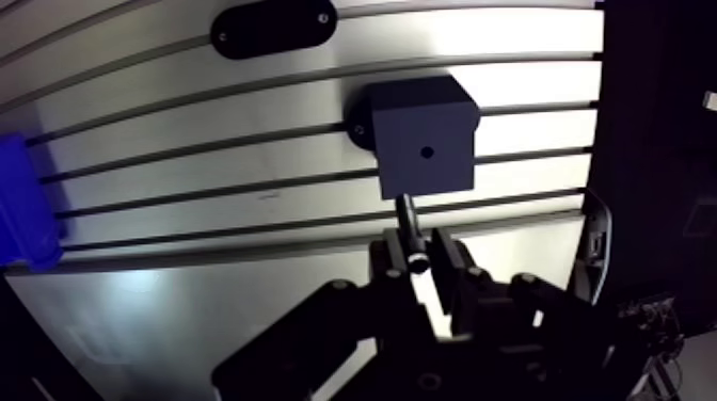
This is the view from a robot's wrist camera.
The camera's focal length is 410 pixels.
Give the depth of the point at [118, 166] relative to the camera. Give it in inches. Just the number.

15.1

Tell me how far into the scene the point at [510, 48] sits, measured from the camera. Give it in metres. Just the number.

0.317

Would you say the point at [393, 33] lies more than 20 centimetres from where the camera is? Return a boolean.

True

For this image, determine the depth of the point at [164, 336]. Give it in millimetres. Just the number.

515

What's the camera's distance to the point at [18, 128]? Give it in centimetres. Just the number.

35.0

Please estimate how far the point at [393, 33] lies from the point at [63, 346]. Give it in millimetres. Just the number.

682

